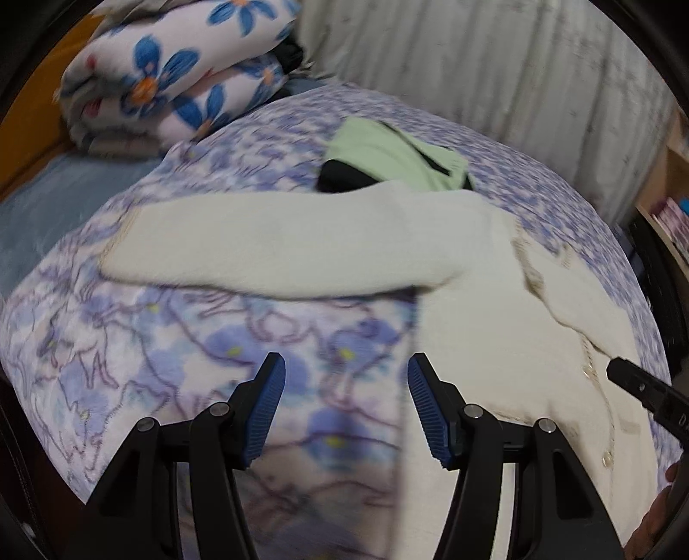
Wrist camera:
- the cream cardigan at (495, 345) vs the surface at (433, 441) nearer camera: the surface at (433, 441)
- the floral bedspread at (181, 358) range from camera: 17.0 cm
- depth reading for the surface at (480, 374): 21.0 cm
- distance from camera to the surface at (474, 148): 71.3 cm
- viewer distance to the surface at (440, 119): 92.2 cm
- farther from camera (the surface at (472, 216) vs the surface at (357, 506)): the surface at (472, 216)
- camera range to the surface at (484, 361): 22.0 cm
